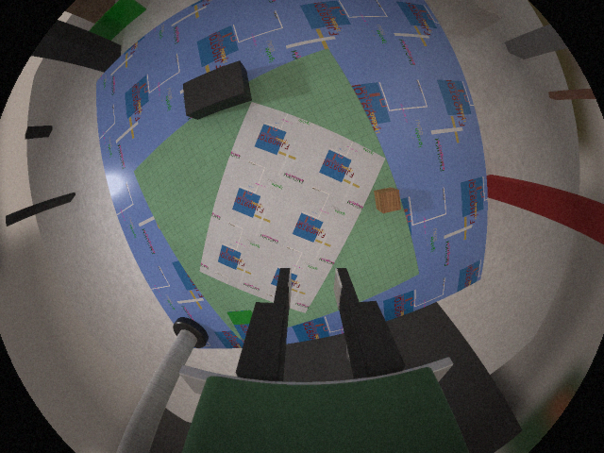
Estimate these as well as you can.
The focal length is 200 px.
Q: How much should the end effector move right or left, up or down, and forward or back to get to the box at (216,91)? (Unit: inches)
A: 4.8 inches left, 7.9 inches up, 4.2 inches forward
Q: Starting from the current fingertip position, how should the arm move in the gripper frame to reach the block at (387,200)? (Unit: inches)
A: 4.2 inches right, 1.9 inches up, 4.2 inches forward
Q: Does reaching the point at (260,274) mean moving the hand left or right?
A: Left
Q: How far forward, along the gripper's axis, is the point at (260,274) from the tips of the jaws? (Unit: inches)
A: Around 5.4 inches
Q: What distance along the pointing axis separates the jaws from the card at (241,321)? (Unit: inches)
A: Around 5.3 inches
